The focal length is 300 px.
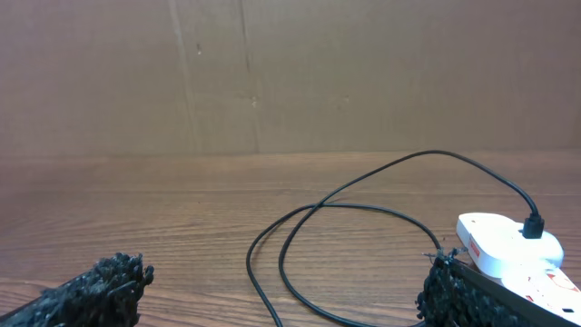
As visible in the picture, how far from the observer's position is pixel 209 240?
0.402 meters

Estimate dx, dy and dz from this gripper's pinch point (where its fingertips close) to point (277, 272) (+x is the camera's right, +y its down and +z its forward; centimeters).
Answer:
(-1.2, 9.3, 24.5)

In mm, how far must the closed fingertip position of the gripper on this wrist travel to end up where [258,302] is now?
239

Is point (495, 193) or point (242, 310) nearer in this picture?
point (242, 310)

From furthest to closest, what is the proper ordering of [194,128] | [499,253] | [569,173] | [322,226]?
1. [194,128]
2. [569,173]
3. [322,226]
4. [499,253]

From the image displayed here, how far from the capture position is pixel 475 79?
536 millimetres

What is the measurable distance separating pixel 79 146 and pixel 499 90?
0.936m

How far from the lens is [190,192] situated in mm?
528

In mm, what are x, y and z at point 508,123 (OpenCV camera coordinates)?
(423, -75, 558)

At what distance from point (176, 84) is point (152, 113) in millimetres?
96

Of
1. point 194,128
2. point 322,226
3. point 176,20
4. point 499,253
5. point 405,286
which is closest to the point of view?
point 499,253

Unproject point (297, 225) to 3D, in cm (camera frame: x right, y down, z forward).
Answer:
(1.3, 8.9, 41.1)

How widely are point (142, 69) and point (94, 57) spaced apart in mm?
111

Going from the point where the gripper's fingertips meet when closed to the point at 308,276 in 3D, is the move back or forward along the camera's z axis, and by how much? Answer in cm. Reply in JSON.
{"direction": "forward", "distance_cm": 23.7}

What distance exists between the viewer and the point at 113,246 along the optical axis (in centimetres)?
40.7

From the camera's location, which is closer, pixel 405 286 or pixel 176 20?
pixel 405 286

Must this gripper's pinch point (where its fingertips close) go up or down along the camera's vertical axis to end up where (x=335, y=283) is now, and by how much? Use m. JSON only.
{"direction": "down", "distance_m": 0.097}

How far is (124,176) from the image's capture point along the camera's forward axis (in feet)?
2.011

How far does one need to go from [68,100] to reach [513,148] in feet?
3.183

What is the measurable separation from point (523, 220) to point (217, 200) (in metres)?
0.443

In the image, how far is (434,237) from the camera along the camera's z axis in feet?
1.209

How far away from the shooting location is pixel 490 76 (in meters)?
0.531

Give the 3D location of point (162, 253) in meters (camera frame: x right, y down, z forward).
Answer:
(-0.164, 0.120, 0.385)

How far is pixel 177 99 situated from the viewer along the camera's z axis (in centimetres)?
64.1

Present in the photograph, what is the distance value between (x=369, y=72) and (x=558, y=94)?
0.337 meters

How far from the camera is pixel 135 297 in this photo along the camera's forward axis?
0.091 m
